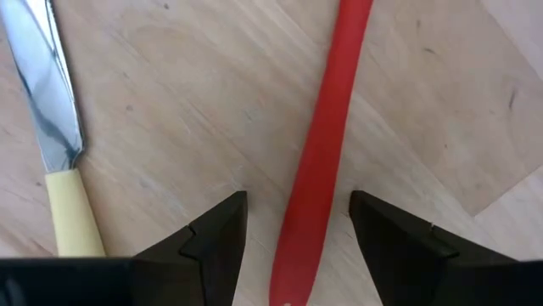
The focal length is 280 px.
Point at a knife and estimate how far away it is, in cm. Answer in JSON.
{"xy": [27, 14], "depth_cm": 8.4}
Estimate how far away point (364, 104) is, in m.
0.090
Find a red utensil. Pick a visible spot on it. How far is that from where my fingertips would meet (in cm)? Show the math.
Where the fingertips would meet: pixel (299, 202), depth ≈ 10.9 cm
Red utensil: pixel (300, 245), depth ≈ 10.1 cm
Ahead = object depth - fingertip depth = 10.1 - 10.9 = -0.8 cm
Right of the fingertips ≈ 0.0 cm
Down from the fingertips ≈ 1.5 cm
Total distance = sqrt(ahead^2 + right^2 + down^2) = sqrt((-0.8)^2 + 0.0^2 + 1.5^2) = 1.7 cm
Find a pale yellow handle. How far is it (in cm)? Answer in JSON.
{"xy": [76, 229], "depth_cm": 9.8}
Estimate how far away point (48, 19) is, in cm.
8.3
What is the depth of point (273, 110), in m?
0.091
